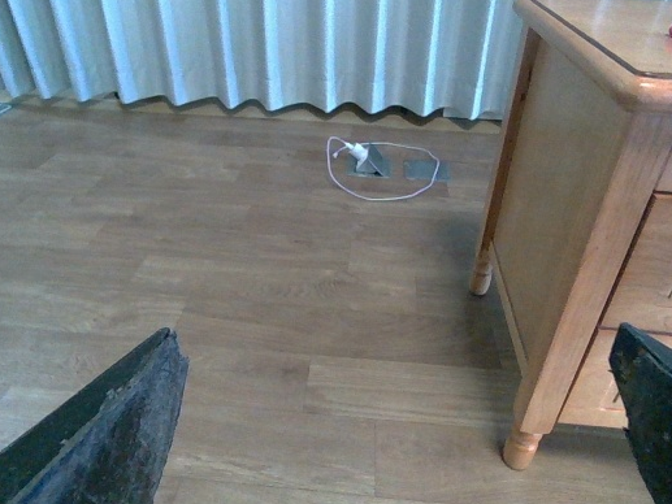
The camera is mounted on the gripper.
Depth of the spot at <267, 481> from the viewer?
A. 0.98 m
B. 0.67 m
B
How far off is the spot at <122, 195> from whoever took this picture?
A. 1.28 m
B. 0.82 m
A
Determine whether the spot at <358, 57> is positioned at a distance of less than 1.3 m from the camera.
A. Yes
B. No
B
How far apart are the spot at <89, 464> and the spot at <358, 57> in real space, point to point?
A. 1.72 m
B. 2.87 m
A
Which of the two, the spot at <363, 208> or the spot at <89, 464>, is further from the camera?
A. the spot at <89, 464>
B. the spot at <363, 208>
B
